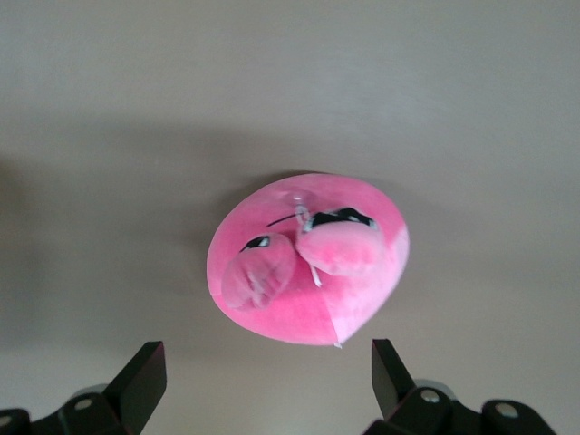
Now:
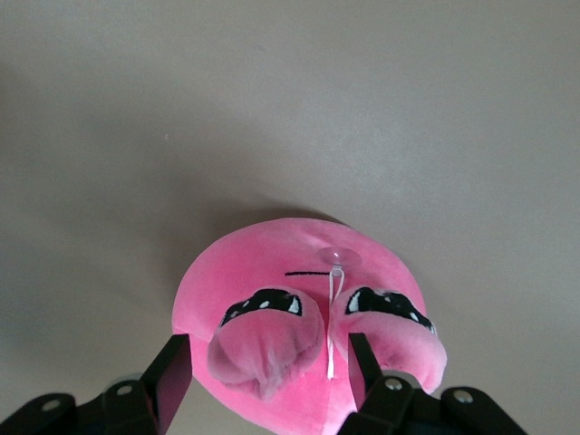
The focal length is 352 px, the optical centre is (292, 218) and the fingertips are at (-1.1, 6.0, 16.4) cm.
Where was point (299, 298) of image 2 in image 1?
[269, 236]
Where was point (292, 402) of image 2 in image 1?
[302, 313]
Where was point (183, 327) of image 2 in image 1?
[216, 292]
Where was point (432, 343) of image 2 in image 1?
[365, 231]
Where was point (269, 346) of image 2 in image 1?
[248, 271]
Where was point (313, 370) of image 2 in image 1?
[305, 285]
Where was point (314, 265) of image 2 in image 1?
[286, 212]
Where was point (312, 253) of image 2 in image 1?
[286, 203]
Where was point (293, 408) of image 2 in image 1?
[305, 317]
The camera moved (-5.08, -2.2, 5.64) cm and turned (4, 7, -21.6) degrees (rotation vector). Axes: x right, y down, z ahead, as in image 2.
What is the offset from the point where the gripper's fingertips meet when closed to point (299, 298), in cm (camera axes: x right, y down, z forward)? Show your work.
In image 1: (269, 236)
Lens distortion: small
Corrected for the turn = (269, 236) rotated by (-4, -7, 21.6) degrees = (216, 243)
Shift in x = 216 - 299 = -83 px
Pixels from centre = 216 - 292 = -76 px
Depth = (focal length × move right - pixels from centre × move ahead) / shift = (352 × (-5.08) - (-76) × 5.64) / (-83) = (-1788.16 - (-428.64)) / (-83) = -1359.52 / (-83) = 16.4 cm
Right of the camera = (x - centre x) × depth / focal length = (299 - 292) × 16.4 / 352 = 0.3 cm
Down from the camera = (y - centre y) × depth / focal length = (298 - 218) × 16.4 / 352 = 3.7 cm
Offset = (right, down, depth) - fingertips = (0.3, 3.7, 16.4) - (-1.1, 6.0, 16.4) = (1.4, -2.3, 0.0) cm
Between the fingers? no
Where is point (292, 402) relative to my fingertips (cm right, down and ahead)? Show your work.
In image 1: (302, 313)
Lens distortion: small
Corrected for the turn = (302, 313) rotated by (-4, -7, 21.6) degrees = (218, 329)
Shift in x = 218 - 292 = -74 px
Pixels from centre = 218 - 292 = -74 px
Depth = (focal length × move right - pixels from centre × move ahead) / shift = (352 × (-5.08) - (-74) × 5.64) / (-74) = (-1788.16 - (-417.36)) / (-74) = -1370.8 / (-74) = 18.5 cm
Right of the camera = (x - centre x) × depth / focal length = (292 - 292) × 18.5 / 352 = 0.0 cm
Down from the camera = (y - centre y) × depth / focal length = (402 - 218) × 18.5 / 352 = 9.7 cm
Offset = (right, down, depth) - fingertips = (0.0, 9.7, 18.5) - (-1.1, 6.0, 16.4) = (1.1, 3.7, 2.1) cm
Between the fingers? no
